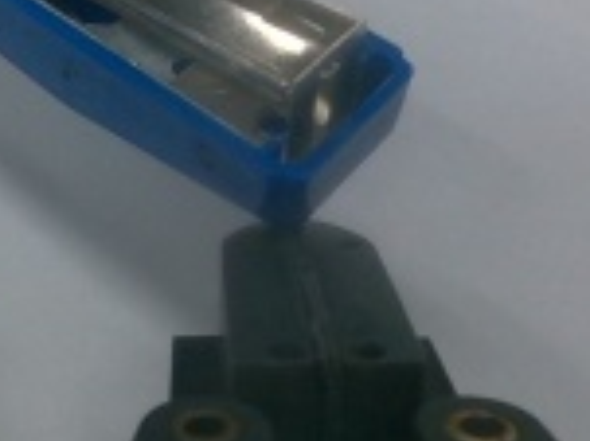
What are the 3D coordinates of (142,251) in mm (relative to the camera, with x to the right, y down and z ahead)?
(-23, 5, 127)

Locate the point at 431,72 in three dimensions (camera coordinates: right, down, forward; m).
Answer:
(0.024, -0.026, 0.153)

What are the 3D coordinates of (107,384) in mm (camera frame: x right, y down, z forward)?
(-26, 23, 115)

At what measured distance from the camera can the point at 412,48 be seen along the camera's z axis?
0.511ft

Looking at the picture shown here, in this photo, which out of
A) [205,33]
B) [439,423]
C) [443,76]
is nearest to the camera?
[439,423]

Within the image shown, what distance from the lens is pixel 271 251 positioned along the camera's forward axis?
9.4 cm

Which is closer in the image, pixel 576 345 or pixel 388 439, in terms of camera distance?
pixel 388 439

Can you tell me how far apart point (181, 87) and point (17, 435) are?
5.1 cm

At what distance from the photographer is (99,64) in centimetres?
10.2

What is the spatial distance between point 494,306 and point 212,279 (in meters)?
0.04

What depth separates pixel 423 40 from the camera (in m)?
0.16

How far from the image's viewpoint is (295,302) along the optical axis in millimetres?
84

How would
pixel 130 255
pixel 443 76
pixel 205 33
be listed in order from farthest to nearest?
pixel 443 76 → pixel 130 255 → pixel 205 33

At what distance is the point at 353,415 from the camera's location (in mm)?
76

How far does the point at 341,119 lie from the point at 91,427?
52mm

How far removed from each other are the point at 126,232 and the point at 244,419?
6.4 centimetres

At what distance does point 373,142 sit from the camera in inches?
3.55

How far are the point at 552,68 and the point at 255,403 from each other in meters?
0.10

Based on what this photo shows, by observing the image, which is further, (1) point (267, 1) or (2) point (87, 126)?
(2) point (87, 126)

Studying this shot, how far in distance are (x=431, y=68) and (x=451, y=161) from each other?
0.02 metres

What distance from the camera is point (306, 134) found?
0.10m

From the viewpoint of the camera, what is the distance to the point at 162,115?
4.00 inches

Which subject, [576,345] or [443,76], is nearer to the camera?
[576,345]
